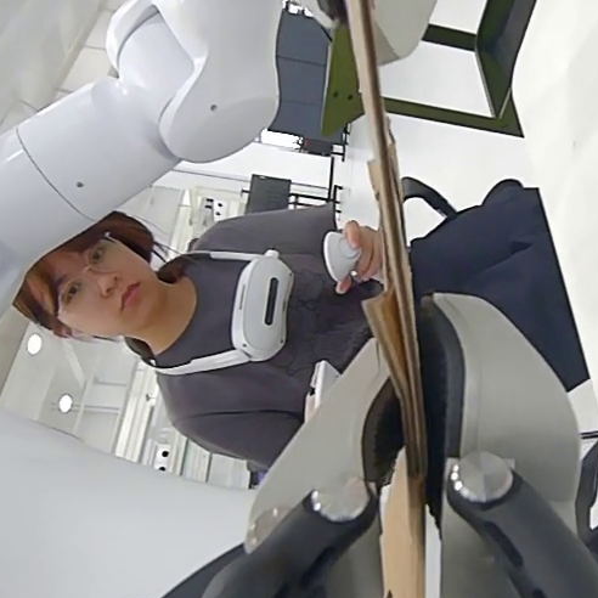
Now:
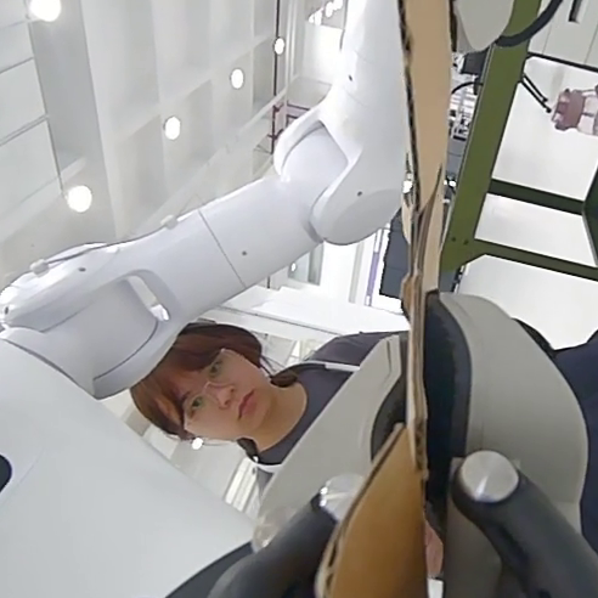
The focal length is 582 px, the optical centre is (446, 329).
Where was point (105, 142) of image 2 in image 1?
out of view
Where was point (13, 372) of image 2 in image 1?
out of view
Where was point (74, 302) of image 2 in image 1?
out of view
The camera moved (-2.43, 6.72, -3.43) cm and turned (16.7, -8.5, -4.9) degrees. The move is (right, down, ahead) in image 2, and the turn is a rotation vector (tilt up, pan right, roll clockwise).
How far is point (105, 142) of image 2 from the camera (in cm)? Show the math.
Same point in image 1: out of view, so can't triangulate
Depth by eye ~ 496.0 cm
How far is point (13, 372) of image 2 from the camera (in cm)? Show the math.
Same point in image 1: out of view, so can't triangulate
Depth by eye ~ 38.1 cm
